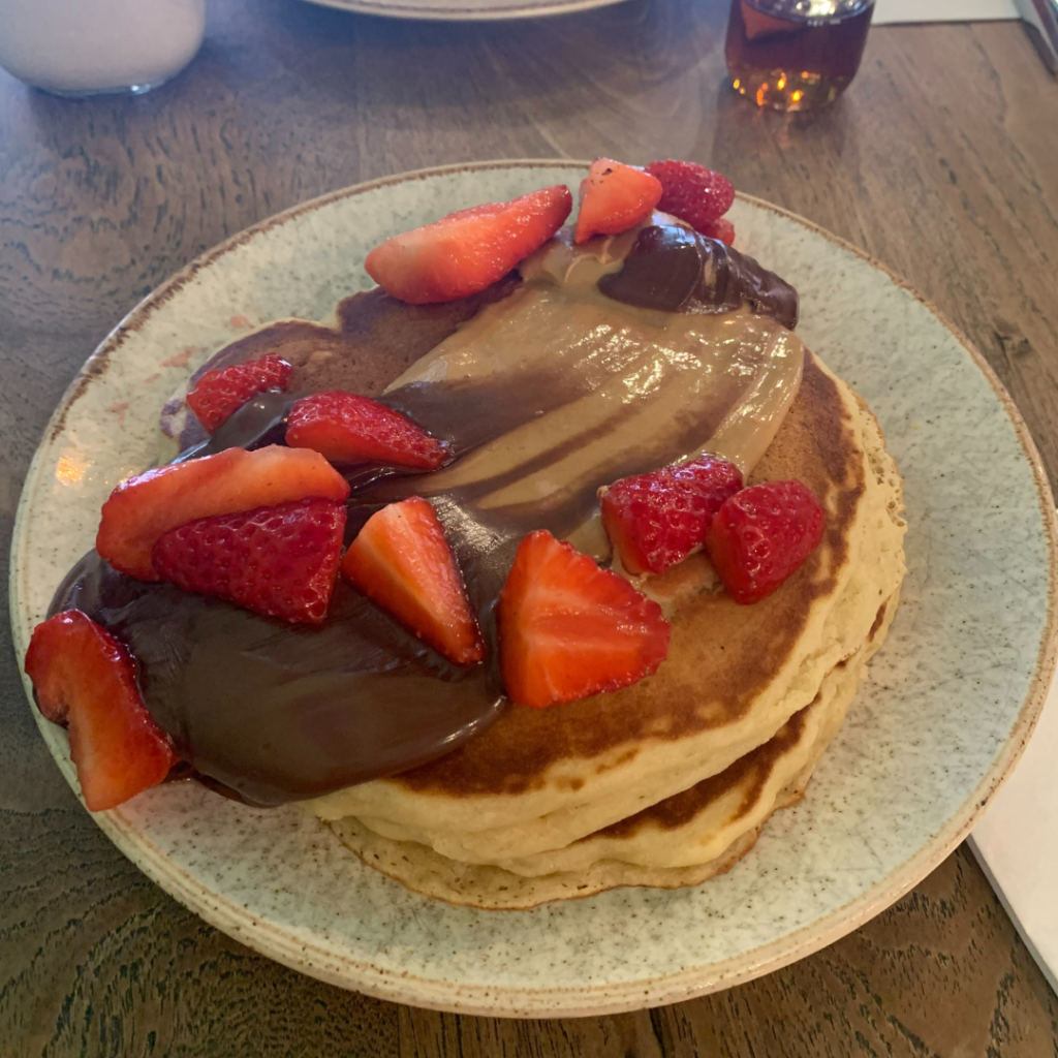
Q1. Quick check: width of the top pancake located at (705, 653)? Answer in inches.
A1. That'd be about 6.5 inches.

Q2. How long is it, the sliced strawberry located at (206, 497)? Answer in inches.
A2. I'd say 2.1 inches.

